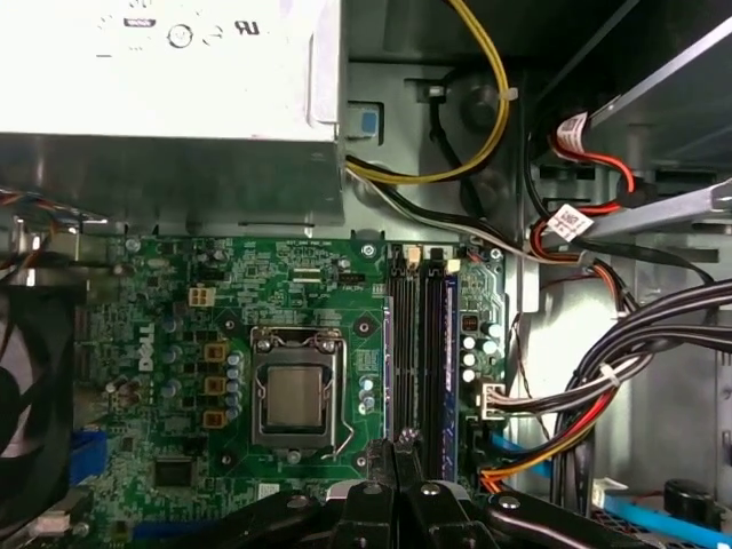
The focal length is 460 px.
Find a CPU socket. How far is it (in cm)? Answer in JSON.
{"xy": [295, 360], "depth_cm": 24.9}
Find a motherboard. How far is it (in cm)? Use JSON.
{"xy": [249, 360], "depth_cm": 25.3}
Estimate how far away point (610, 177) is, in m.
0.27
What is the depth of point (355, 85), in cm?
27.1
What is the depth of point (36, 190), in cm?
18.2
